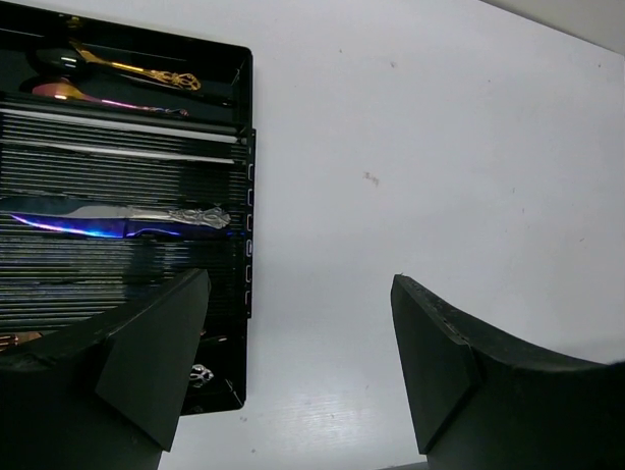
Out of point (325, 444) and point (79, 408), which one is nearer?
point (79, 408)

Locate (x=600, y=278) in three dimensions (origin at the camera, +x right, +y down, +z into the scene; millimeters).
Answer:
(515, 78, 707)

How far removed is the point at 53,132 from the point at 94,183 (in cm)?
6.2

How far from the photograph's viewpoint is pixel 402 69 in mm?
568

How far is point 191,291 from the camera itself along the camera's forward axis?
132 millimetres

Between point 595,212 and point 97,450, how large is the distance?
845 mm

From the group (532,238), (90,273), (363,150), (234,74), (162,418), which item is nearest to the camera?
(162,418)

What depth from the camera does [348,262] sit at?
0.519 m

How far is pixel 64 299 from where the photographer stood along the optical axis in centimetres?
39.4

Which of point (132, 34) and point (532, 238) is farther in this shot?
point (532, 238)

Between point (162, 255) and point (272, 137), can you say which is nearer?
point (162, 255)

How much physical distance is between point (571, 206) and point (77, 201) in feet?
2.443

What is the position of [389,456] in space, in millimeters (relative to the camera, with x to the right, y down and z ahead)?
(102, 294, 527)

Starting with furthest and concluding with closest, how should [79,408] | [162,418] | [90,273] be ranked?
[90,273] > [162,418] > [79,408]

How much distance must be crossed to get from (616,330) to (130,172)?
2.743 ft

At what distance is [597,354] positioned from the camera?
694mm

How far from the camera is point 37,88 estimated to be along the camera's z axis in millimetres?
391

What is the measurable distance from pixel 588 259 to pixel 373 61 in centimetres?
51.5

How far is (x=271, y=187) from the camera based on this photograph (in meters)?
0.486

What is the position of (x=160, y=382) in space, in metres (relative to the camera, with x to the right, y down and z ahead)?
(-0.041, 0.039, 0.106)

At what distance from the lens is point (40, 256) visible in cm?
38.7

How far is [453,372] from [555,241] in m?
0.697

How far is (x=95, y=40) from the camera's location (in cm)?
41.4
